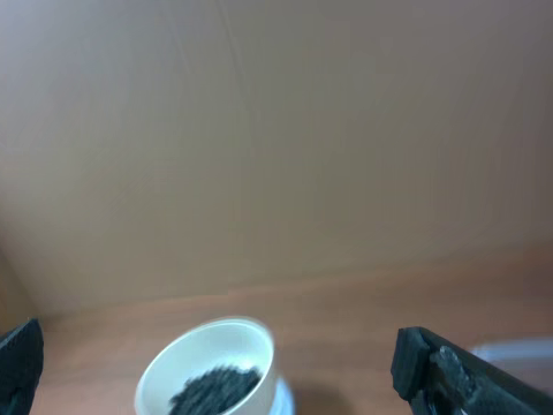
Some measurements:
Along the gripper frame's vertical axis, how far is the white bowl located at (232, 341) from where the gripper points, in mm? down 295
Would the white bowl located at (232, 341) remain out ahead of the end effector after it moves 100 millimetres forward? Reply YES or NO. YES
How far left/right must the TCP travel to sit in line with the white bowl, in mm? right 8
